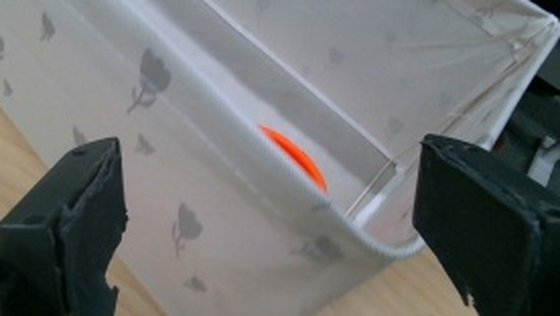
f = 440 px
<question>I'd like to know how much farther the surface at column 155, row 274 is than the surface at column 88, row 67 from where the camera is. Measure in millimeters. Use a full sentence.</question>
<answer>The offset in depth of the surface at column 155, row 274 relative to the surface at column 88, row 67 is 73 mm.</answer>
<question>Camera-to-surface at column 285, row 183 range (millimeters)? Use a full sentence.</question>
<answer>In this image, the depth of the surface at column 285, row 183 is roughly 162 mm.</answer>
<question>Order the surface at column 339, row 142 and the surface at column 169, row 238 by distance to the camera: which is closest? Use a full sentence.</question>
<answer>Measured from the camera, the closer of the surface at column 339, row 142 and the surface at column 169, row 238 is the surface at column 169, row 238.</answer>
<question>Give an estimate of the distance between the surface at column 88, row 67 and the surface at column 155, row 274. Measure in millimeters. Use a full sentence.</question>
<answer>The actual distance between the surface at column 88, row 67 and the surface at column 155, row 274 is close to 140 mm.</answer>
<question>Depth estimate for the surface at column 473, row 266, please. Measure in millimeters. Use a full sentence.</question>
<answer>From where the picture was taken, the surface at column 473, row 266 is about 85 mm away.</answer>
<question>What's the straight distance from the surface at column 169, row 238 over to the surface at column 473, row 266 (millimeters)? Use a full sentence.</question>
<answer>A straight line from the surface at column 169, row 238 to the surface at column 473, row 266 would be 185 mm long.</answer>
